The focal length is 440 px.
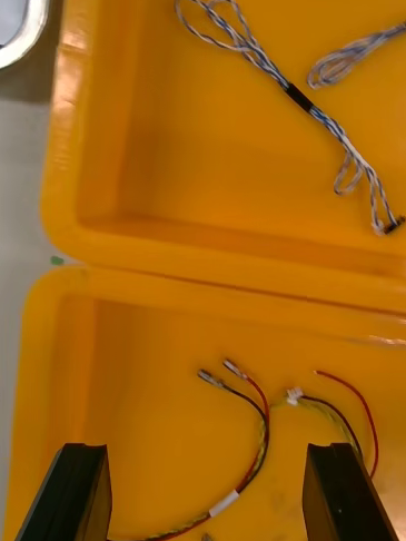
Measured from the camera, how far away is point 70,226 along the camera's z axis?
20.0cm

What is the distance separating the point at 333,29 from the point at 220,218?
0.124 meters

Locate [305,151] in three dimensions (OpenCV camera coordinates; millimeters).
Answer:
(59, -69, 251)

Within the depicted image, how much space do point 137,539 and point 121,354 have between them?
5.08 inches

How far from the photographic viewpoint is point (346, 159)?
24.9 cm

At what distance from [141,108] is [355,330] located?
0.168m

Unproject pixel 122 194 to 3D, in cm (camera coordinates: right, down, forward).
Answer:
(-4.8, -4.5, 26.0)

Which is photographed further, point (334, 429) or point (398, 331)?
point (334, 429)

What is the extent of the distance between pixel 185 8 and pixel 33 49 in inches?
3.56

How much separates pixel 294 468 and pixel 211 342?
0.099m

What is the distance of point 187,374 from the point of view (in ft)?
0.917

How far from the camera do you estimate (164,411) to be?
0.285 m

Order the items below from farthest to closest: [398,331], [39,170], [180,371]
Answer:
[180,371]
[39,170]
[398,331]

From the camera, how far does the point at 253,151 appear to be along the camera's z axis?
25.2 centimetres

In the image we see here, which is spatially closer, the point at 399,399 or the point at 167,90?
the point at 167,90

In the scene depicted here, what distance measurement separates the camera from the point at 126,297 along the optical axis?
0.674ft

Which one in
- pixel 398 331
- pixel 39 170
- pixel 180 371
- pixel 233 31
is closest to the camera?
pixel 398 331

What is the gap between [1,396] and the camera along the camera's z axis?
28.7 cm

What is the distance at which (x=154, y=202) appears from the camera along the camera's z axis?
261mm

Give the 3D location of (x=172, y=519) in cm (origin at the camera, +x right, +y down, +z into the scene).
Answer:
(-2.0, 16.4, 29.9)

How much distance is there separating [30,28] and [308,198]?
186 millimetres

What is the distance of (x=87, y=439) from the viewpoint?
0.291m
